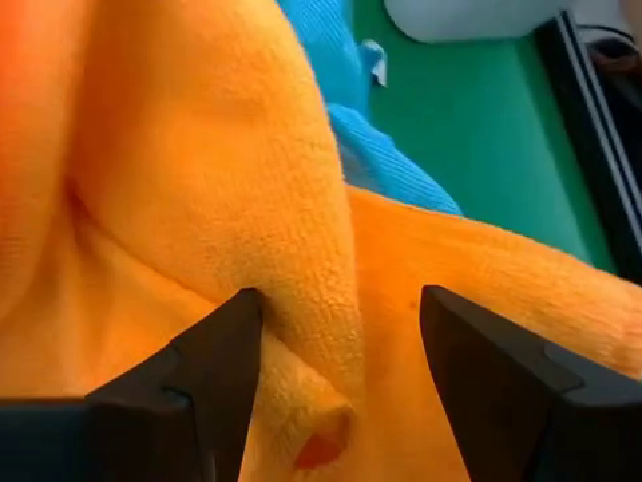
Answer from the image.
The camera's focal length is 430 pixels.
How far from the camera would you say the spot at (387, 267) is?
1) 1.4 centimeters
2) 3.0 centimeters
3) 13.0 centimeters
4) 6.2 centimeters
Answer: 3)
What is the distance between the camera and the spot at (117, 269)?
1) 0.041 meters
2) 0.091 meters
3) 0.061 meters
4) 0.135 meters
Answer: 4)
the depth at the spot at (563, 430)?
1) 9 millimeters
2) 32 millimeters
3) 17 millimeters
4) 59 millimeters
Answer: 4)
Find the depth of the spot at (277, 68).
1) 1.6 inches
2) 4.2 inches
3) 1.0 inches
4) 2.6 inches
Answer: 2)
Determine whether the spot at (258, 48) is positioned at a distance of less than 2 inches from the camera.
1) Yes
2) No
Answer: 2)
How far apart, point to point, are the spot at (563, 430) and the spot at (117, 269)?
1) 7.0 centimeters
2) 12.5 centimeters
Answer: 2)
